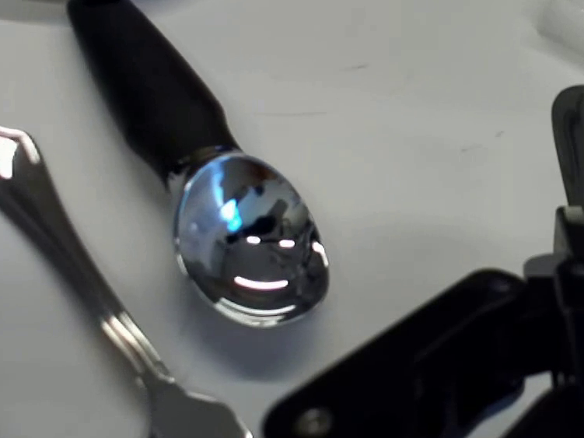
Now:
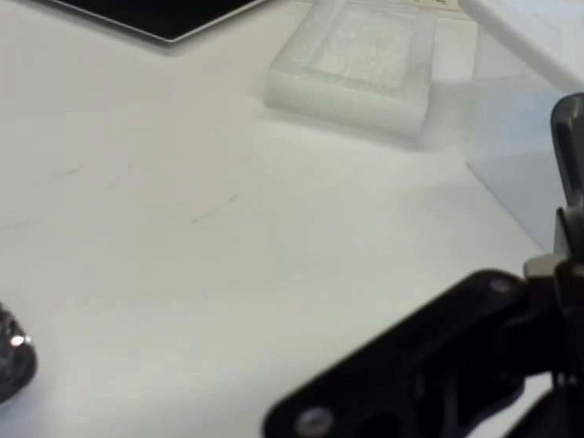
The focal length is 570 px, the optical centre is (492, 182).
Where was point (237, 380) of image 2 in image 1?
hidden
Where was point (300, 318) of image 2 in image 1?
hidden
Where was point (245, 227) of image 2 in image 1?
[507, 171]
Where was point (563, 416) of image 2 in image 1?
on the gripper
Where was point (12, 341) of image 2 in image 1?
[313, 246]
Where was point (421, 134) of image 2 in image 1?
out of view
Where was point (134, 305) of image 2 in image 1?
[402, 230]
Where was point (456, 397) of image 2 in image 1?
on the gripper
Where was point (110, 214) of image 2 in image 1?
[391, 122]
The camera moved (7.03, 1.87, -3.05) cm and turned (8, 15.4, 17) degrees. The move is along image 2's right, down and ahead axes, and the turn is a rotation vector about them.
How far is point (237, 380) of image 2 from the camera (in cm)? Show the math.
In image 1: hidden, so can't triangulate
Estimated depth ~ 24.1 cm
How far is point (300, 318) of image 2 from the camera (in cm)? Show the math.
In image 1: hidden, so can't triangulate
Estimated depth ~ 27.5 cm
